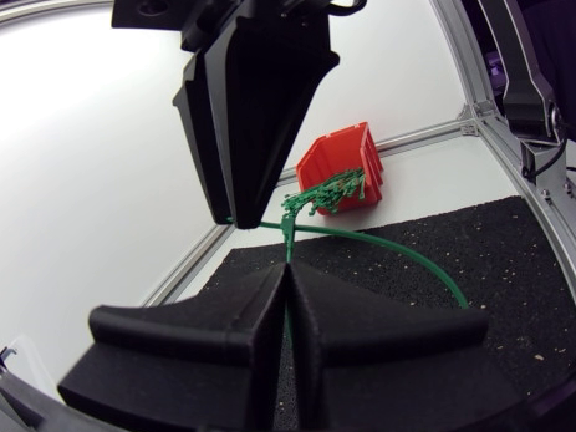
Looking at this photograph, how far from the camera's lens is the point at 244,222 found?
0.375 feet

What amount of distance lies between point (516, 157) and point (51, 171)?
86.8 centimetres

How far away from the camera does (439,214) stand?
0.401m

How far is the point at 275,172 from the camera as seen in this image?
0.118 meters

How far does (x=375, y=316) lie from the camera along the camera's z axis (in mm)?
48

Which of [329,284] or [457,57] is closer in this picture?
[329,284]

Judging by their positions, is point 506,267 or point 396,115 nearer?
point 506,267

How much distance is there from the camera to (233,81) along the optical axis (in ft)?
0.303

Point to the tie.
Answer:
[391, 244]

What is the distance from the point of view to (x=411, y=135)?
0.694 metres

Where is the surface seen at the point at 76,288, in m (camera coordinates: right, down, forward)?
(-0.405, 0.149, 0.420)

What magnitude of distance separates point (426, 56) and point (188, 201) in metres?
0.734

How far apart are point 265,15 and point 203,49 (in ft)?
0.175

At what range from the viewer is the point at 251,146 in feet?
0.355

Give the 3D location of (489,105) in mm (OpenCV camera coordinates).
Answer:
(507, -265, 533)

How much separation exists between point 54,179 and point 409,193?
70.8cm

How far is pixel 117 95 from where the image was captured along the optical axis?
54.7 cm

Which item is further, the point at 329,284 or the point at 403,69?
the point at 403,69
